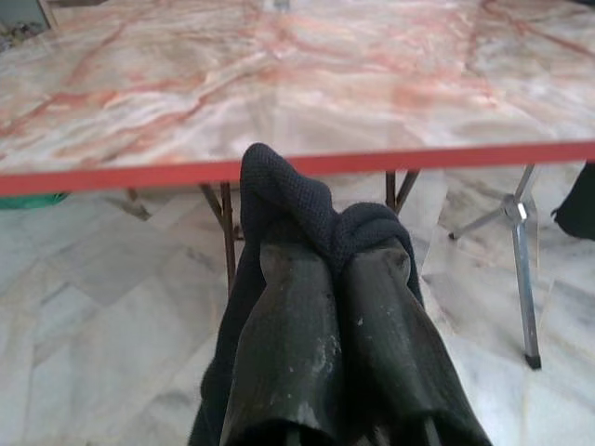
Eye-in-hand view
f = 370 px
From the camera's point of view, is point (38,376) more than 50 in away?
No
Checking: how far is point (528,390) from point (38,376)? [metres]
It's about 1.211 m.
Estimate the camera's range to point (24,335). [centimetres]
Looks like 106.9 cm.
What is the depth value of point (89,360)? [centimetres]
I'd estimate 98.8 cm.
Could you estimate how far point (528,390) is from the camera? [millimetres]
The depth is 850 mm.
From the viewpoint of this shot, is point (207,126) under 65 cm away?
Yes
